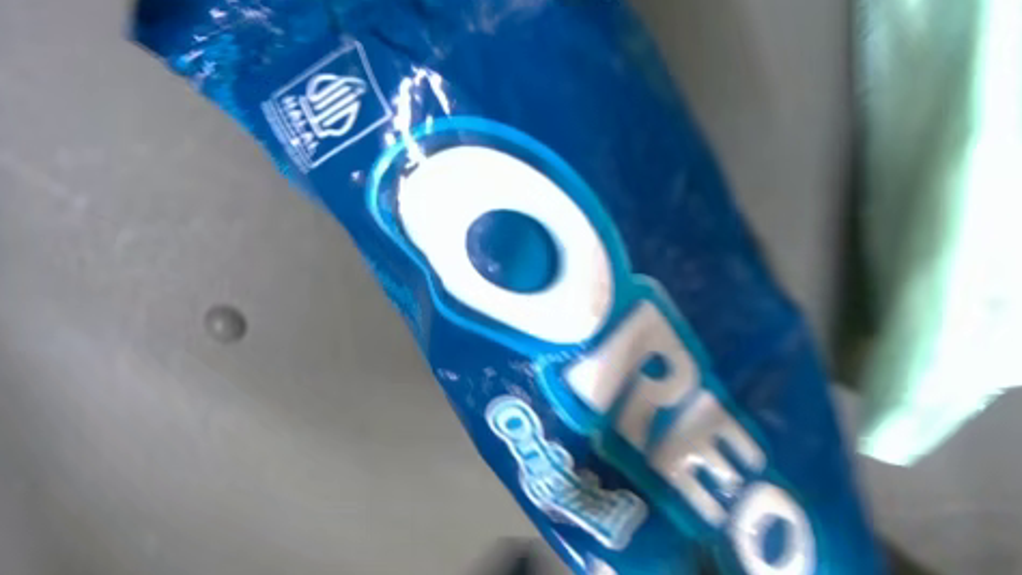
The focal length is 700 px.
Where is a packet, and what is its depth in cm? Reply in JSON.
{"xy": [433, 67], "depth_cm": 7.2}
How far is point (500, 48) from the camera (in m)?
0.072
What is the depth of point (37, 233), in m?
0.108
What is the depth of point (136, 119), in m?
0.103
